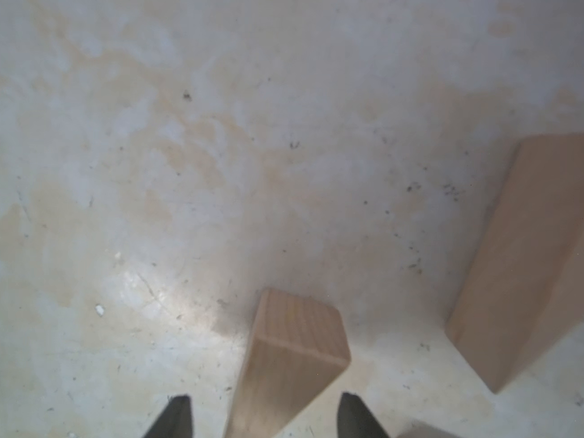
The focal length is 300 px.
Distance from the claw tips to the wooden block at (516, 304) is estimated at 3 inches.
